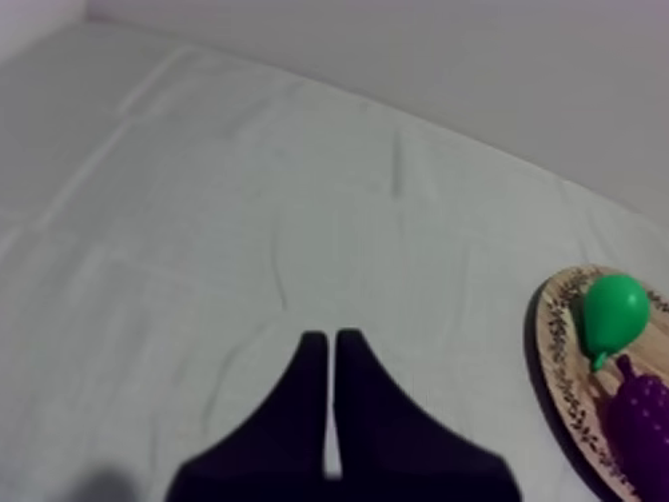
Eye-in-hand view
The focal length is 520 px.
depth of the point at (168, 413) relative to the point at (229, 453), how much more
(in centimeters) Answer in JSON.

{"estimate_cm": 21.5}

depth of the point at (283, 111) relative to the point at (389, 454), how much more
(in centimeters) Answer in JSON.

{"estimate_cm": 50.8}

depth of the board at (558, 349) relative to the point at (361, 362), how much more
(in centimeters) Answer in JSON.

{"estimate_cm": 28.9}

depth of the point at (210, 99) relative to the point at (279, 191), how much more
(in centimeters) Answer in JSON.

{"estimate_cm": 8.4}

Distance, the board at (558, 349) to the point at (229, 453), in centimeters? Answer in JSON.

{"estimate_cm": 38.6}

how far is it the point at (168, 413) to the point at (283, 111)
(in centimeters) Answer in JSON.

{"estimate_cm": 39.1}

